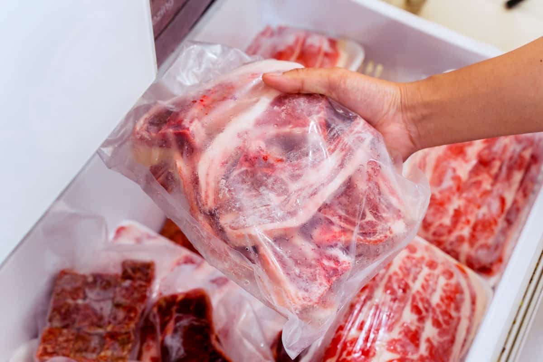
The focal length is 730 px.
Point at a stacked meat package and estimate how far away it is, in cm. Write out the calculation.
Location: (307, 48)
Edges: (252, 41), (363, 56)
Size in the image = sqrt((363 - 252)^2 + (56 - 41)^2) = 112 px
Physical size: about 12.0 cm
Distance from the camera = focal length * physical size / size in the image = 730 * 12.0 / 112 = 78.2 cm
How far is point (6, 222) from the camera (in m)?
0.434
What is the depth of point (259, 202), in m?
0.478
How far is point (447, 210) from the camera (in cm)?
69.1
